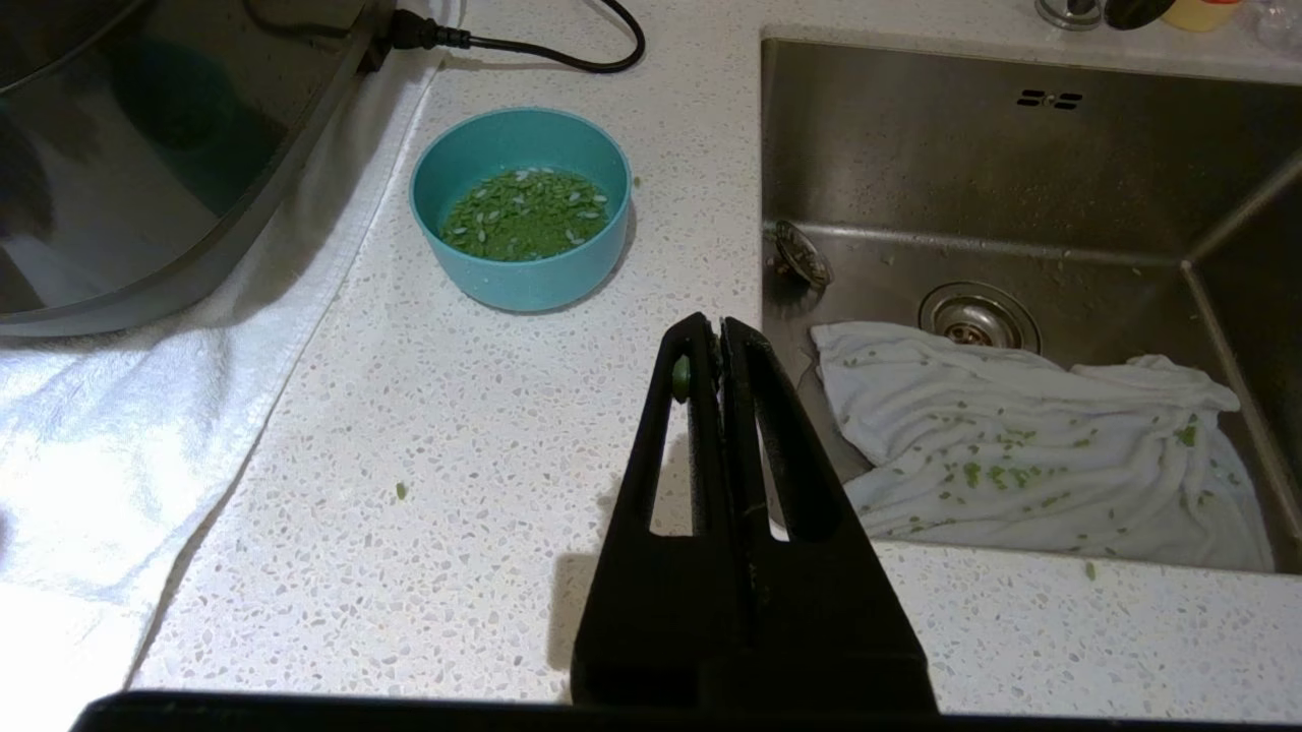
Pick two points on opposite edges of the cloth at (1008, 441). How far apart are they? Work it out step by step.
Actual size ≈ 31.9 cm
Opposite edges: (837, 427), (1243, 462)
Size in pixels = √((1243 − 837)² + (462 − 427)²) = 408 px
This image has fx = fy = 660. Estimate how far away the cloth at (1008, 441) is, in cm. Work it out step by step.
Distance = focal length × actual size ÷ size in pixels = 660 × 31.9 ÷ 408 = 51.6 cm
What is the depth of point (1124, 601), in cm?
27.7
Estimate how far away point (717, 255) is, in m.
0.355
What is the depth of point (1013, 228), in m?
0.580
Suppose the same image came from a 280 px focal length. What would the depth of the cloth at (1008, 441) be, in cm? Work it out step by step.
Distance = focal length × actual size ÷ size in pixels = 280 × 31.9 ÷ 408 = 21.9 cm
